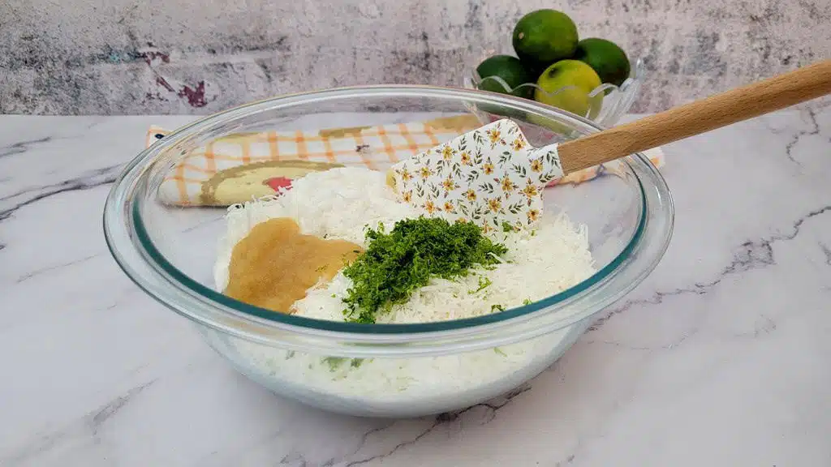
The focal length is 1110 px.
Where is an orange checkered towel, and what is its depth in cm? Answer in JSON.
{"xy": [304, 156], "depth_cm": 71.0}
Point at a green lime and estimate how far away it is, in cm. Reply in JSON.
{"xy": [544, 37], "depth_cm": 76.8}
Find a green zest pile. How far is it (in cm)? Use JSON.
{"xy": [413, 263], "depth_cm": 57.8}
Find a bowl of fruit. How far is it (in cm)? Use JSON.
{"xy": [560, 70], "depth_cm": 75.3}
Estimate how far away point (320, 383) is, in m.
0.529
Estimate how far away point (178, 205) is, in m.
0.628
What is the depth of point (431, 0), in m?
0.854
